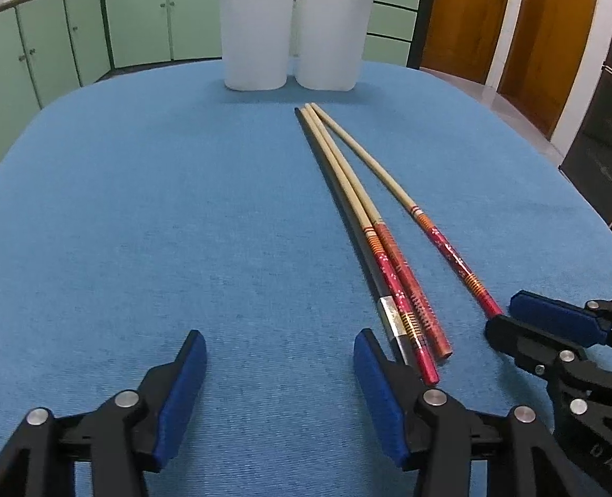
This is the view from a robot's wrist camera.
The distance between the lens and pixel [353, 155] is 23cm.
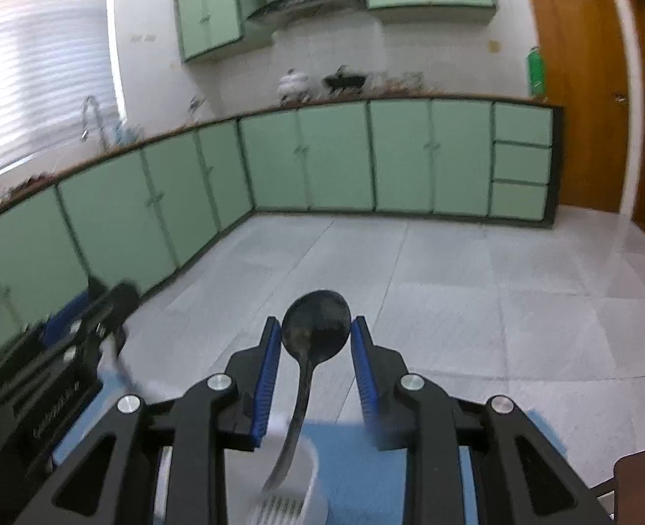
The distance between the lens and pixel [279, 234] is 190cm.
